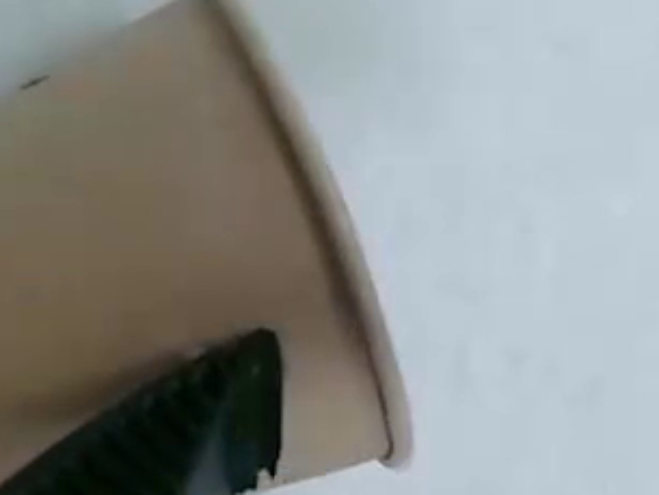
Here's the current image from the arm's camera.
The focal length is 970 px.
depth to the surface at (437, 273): 0.18 m.
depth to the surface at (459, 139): 0.17 m.
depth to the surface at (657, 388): 0.19 m.
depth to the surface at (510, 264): 0.18 m.
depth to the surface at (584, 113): 0.17 m.
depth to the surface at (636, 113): 0.18 m.
